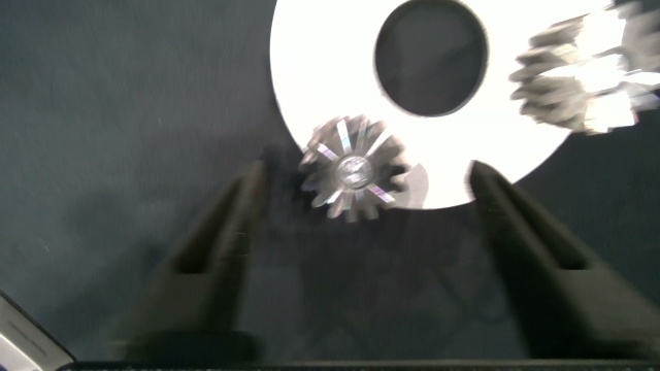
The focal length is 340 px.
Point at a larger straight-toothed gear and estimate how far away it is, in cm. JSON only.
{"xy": [352, 164], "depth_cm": 12.8}
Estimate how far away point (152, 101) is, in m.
0.16
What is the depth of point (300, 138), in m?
0.16
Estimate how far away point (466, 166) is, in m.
0.15
